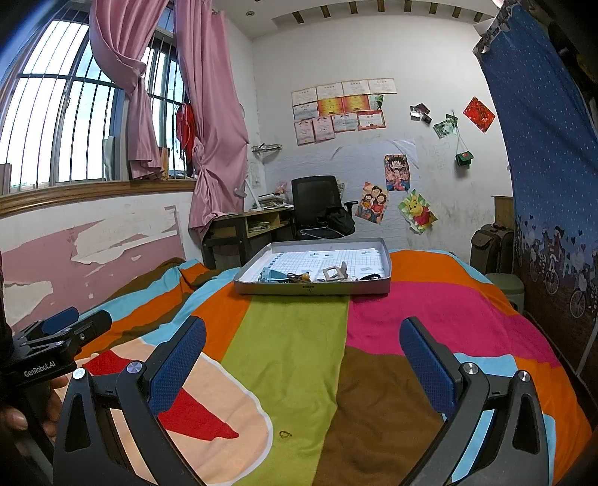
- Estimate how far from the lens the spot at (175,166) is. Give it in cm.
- Close to 127.9 centimetres.
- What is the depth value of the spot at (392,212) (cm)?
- Roughly 208.2 centimetres.
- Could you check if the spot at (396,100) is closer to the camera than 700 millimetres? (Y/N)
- N
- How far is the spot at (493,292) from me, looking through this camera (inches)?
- The depth is 16.6 inches.
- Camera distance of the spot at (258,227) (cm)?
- Looks like 153.0 centimetres.
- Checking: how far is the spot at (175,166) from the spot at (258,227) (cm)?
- Somewhere around 71.7 centimetres.
